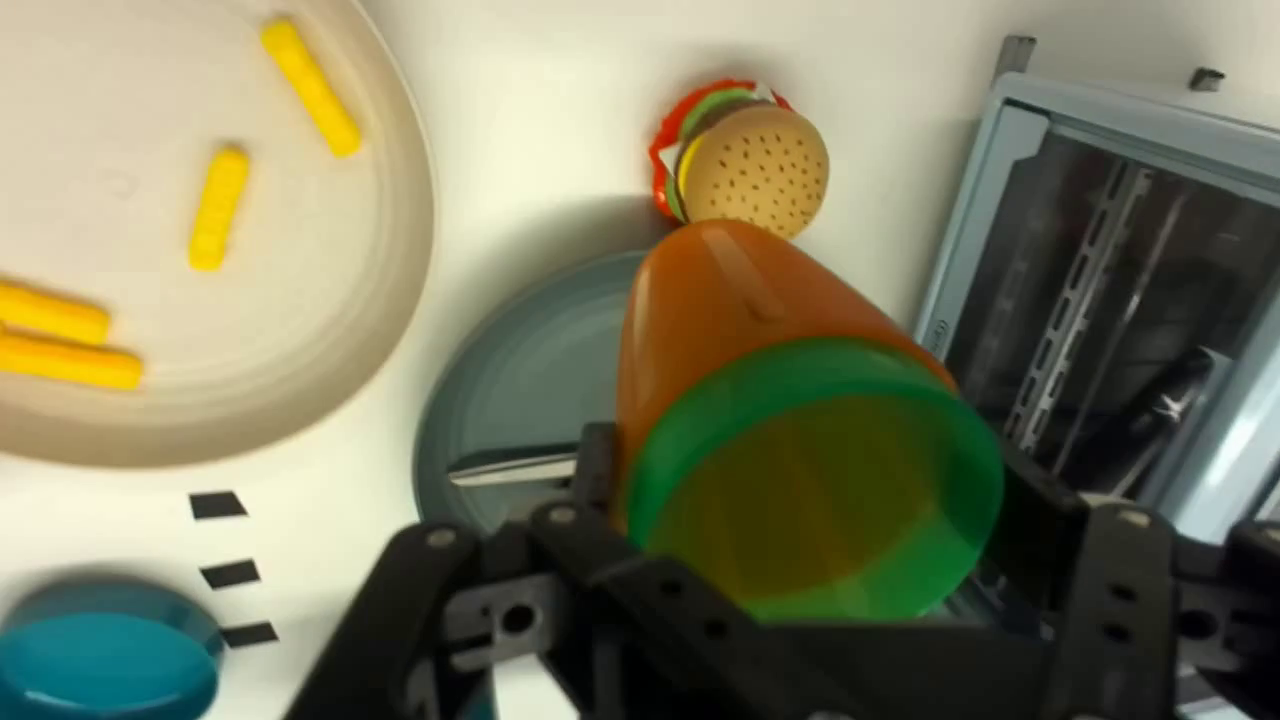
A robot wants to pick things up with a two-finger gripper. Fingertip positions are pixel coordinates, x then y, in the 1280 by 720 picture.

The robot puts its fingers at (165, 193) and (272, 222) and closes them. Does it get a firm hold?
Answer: Yes

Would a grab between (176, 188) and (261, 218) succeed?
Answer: Yes

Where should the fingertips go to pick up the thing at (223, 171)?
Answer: [[170, 190], [264, 222]]

